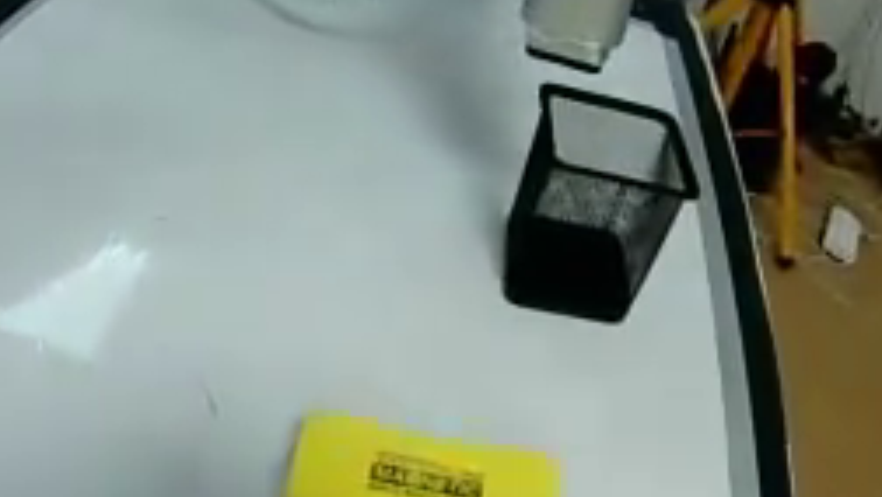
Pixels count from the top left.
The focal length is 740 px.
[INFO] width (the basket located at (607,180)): 74 millimetres
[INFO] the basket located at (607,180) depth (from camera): 323 millimetres
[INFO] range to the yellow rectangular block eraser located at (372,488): 286 millimetres
